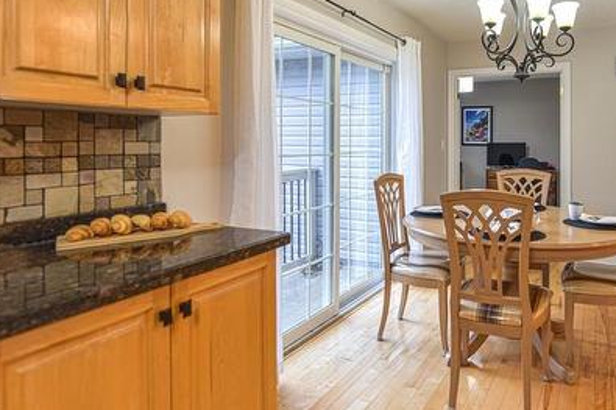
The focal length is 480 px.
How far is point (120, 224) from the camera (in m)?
1.636
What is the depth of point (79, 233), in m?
1.539
